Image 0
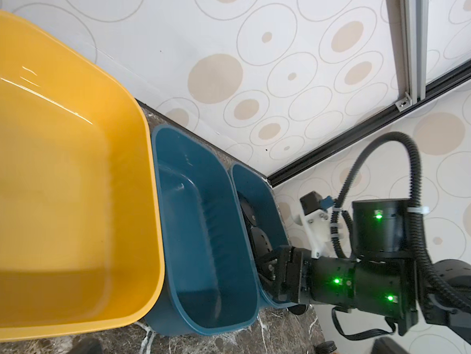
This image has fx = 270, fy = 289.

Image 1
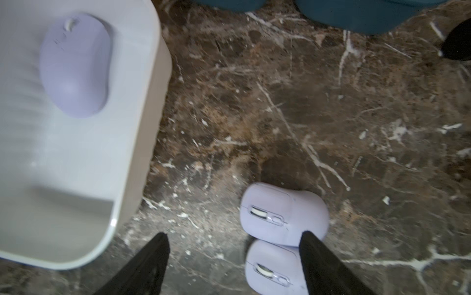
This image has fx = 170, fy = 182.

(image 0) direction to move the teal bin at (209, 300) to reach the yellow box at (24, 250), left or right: left
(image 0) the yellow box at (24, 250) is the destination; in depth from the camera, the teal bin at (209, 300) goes closer
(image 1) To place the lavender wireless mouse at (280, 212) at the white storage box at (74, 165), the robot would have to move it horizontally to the left in the image.
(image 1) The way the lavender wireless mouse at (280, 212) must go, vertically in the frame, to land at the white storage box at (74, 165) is up.
